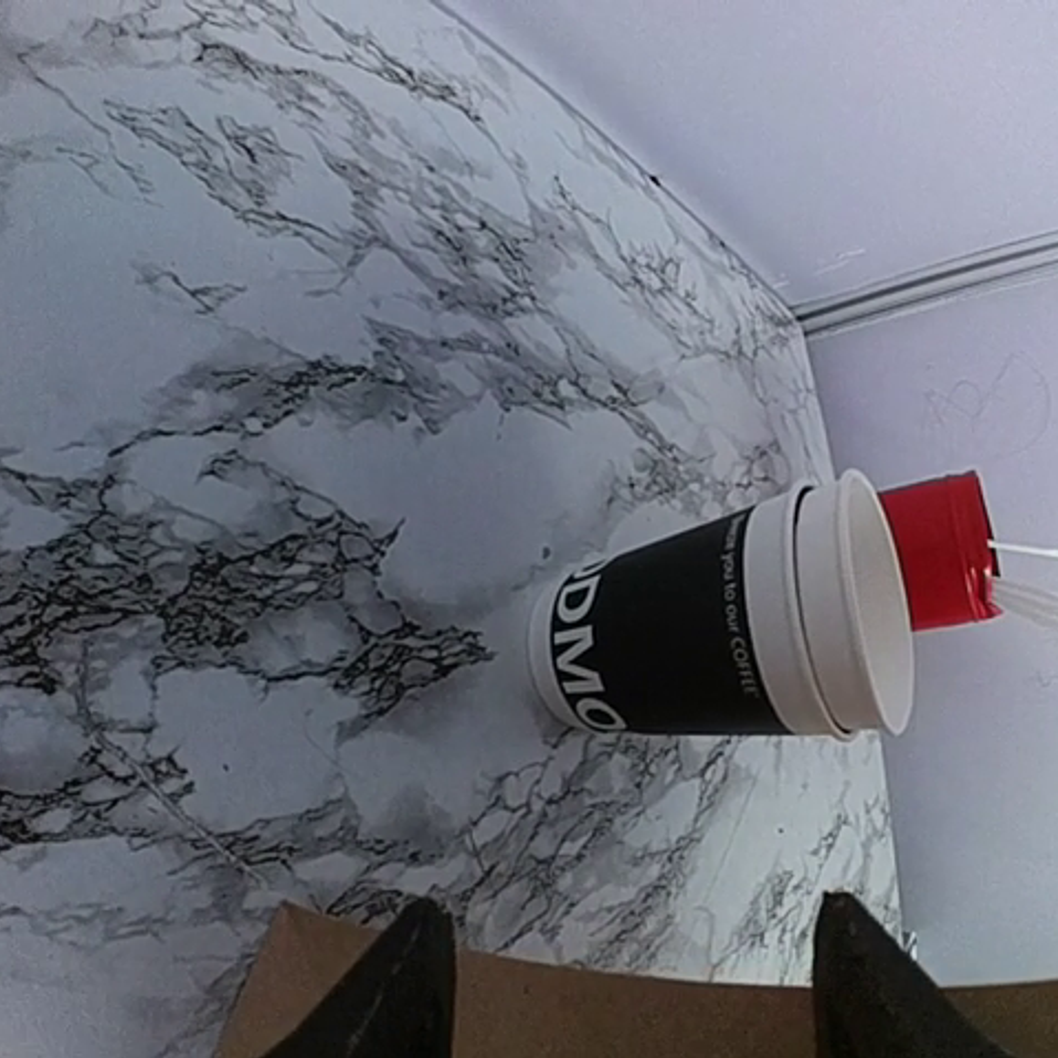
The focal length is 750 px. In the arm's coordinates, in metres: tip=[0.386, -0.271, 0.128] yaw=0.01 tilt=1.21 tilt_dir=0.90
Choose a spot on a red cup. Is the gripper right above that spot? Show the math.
Red cup: at (937, 517)
Going straight down, the gripper lands at: (212, 867)
Error right in the picture ≈ 0.386 m
Error up in the picture ≈ 0.207 m
Picture right, in the arm's axes = (cos(yaw), sin(yaw)) = (cos(0.01), sin(0.01)) = (1.000, 0.010)
Picture up, in the arm's axes = (-sin(yaw), cos(yaw)) = (-0.010, 1.000)
Move = error right × picture right + error up × picture up = 0.386 × (1.000, 0.010) + 0.207 × (-0.010, 1.000) = (0.384, 0.211) m
Target = tip + move = (0.386, -0.271) + (0.384, 0.211) = (0.770, -0.060) m
Distance to move = √(0.384² + 0.211²) = 0.438 m
Lined up (within 0.02 m)? 0.438 ≥ 0.02, so no
